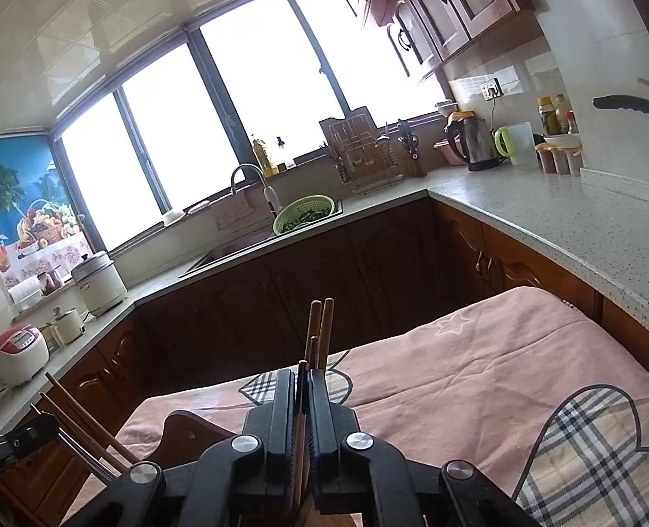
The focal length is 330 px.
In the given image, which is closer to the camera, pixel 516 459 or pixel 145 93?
pixel 516 459

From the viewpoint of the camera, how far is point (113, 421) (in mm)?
962

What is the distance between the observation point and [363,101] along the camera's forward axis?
67.38 inches

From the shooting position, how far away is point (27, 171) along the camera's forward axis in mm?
1396

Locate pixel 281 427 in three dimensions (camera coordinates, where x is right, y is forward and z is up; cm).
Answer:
(-1.1, 8.4, -4.6)

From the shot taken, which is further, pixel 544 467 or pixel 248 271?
pixel 248 271

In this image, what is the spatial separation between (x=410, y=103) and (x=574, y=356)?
70.23 inches

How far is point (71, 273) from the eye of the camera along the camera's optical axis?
4.313 ft

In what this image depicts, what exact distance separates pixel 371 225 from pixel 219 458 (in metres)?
1.165

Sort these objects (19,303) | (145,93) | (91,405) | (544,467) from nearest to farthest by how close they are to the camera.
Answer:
(544,467), (91,405), (19,303), (145,93)

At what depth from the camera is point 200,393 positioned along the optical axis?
49.1 cm

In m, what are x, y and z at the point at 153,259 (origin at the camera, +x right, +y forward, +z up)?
(-1.066, 1.859, 0.044)

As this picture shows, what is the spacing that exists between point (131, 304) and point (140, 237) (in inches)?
28.97

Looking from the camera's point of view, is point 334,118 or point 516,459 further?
point 334,118

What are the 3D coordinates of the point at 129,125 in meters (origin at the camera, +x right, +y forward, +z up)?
(-1.229, 1.718, 0.933)

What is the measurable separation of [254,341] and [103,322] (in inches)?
27.52

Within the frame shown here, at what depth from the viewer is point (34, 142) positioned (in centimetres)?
147.7

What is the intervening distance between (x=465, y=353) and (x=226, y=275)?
3.568 ft

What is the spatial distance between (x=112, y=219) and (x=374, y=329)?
1.857m

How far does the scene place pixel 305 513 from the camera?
12.0cm

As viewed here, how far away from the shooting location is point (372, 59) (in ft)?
5.362

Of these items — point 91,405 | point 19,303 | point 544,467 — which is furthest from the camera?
point 19,303

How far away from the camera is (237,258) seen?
1.266 meters
